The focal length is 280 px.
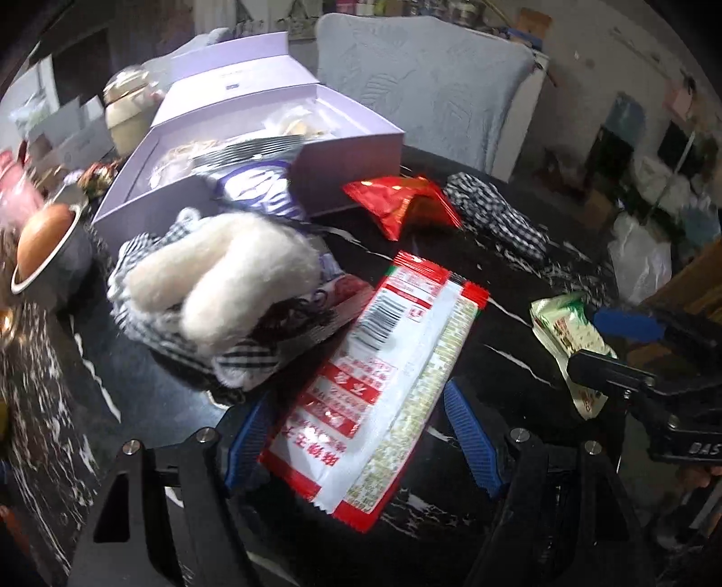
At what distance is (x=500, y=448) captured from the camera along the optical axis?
6.9cm

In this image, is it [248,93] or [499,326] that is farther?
[248,93]

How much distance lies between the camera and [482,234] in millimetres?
191

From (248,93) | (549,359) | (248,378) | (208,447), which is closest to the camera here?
(208,447)

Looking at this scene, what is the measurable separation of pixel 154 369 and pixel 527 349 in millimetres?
213

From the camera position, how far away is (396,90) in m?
0.418

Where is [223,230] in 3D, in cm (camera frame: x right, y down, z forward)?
(-4.4, -2.4, 8.0)

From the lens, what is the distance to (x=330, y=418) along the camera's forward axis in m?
0.109

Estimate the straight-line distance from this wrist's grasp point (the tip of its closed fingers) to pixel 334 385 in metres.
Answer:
0.018

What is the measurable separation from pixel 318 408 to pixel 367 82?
0.583 m

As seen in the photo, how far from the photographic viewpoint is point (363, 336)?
12.9 cm

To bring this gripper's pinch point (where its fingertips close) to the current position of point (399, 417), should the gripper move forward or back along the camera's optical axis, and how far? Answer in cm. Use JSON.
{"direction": "back", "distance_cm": 1.9}

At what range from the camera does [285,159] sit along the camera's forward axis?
0.411 feet

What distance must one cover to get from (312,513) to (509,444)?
82mm

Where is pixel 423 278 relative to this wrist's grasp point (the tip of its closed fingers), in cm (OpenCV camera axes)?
(3.5, -5.0, 1.9)

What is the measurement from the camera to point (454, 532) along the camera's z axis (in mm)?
85

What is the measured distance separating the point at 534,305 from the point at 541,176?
2.507m

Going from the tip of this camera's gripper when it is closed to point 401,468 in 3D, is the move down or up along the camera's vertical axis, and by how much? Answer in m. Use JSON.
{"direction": "down", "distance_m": 0.034}

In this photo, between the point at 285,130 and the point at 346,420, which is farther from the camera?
the point at 285,130

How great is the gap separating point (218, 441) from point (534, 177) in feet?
8.401

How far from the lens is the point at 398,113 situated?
438 mm

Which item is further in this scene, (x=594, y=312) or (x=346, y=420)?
(x=594, y=312)

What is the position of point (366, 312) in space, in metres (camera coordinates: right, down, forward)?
(0.003, 0.004, 0.136)

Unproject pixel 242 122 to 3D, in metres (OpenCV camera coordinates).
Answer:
(-0.149, -0.232, 0.272)

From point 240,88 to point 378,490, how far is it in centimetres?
42.6

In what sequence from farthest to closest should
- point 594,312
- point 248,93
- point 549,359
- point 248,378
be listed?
point 248,93
point 594,312
point 549,359
point 248,378

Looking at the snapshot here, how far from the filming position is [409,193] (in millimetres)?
160
